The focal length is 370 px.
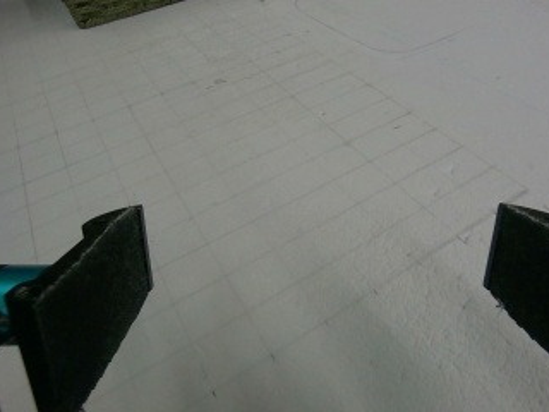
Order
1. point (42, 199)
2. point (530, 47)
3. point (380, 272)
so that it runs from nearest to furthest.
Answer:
point (380, 272) → point (42, 199) → point (530, 47)

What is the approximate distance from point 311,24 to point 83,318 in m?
0.309

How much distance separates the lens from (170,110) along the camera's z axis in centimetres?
24.7

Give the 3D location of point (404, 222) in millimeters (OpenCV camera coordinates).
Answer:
(60, 7, 171)

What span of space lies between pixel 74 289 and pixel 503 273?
3.66 inches

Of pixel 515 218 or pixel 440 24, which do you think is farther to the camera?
pixel 440 24

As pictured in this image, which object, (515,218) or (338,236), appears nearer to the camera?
(515,218)

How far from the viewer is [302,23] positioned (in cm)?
31.9

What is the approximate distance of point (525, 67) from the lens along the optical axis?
0.807 feet

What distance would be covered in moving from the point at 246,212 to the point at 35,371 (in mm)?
130

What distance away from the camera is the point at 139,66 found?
0.292 metres

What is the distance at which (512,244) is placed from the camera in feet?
0.281

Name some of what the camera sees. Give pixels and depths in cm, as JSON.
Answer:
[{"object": "gridded mat", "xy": [301, 213], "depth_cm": 17.9}]

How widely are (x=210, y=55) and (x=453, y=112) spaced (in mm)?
184

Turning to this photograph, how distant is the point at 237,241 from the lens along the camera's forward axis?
0.172 metres

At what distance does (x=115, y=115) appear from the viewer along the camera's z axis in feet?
0.815

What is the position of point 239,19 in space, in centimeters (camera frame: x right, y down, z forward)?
(-3.1, -16.7, 33.4)

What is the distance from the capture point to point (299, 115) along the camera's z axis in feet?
0.757
